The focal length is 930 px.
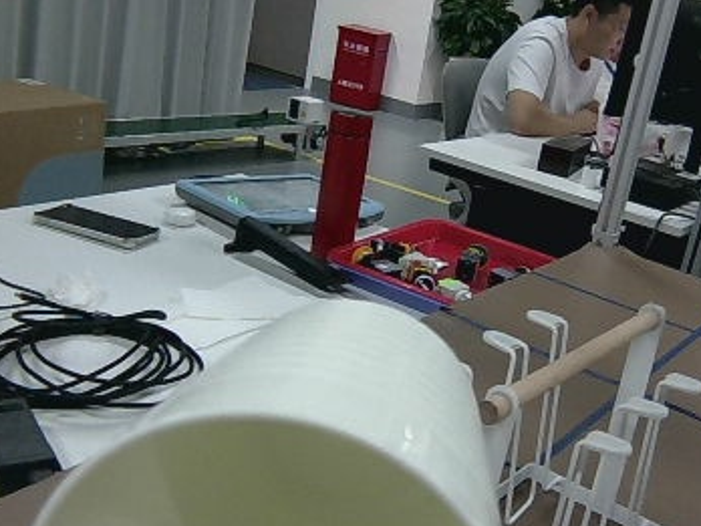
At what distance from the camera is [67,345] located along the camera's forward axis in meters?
1.024

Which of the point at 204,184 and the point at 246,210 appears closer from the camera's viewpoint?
the point at 246,210

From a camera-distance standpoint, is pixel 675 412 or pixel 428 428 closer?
pixel 428 428

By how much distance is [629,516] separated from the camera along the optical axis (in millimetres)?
693

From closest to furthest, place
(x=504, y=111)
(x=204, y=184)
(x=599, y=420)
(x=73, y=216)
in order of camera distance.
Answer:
(x=599, y=420) < (x=73, y=216) < (x=204, y=184) < (x=504, y=111)

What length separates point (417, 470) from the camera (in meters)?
0.136

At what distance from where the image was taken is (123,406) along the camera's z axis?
0.922 meters

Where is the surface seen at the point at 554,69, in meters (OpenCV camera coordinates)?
(0.605, -0.574, 2.723)

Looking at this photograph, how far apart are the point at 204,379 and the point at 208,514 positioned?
0.134 feet

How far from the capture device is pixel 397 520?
0.203 m

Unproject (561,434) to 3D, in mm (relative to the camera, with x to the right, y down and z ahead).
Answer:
(189, 155, 829)

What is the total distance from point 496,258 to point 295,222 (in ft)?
1.051

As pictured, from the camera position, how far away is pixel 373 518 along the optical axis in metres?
0.208

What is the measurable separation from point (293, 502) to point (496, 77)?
106.16 inches

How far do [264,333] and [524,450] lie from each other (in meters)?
0.620

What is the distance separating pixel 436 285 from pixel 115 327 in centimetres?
45.2

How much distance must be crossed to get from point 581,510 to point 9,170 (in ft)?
9.018

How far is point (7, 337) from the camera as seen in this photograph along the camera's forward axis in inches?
39.39

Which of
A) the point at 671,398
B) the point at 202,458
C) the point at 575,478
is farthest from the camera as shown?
the point at 671,398

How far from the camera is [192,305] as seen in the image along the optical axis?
3.867ft

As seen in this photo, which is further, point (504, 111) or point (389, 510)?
point (504, 111)

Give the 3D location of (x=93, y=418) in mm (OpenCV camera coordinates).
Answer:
(-238, 145, 901)

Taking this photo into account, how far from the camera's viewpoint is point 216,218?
1.478 meters
